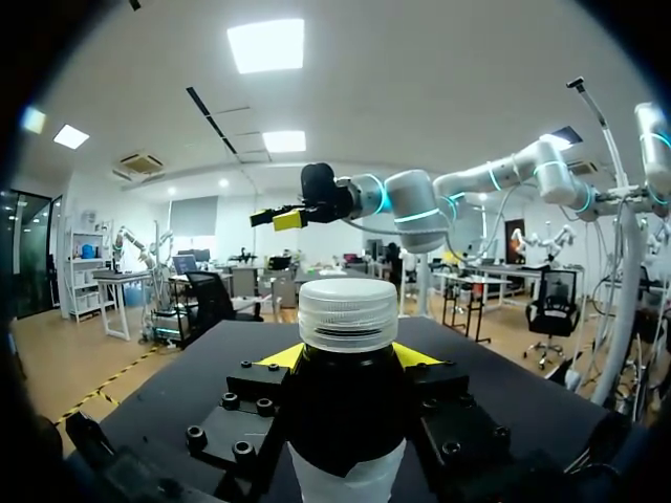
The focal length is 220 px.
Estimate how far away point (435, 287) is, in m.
5.003
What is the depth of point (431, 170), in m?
3.677
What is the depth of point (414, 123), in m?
2.172
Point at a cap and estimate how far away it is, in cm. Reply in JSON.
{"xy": [348, 312], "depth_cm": 8.1}
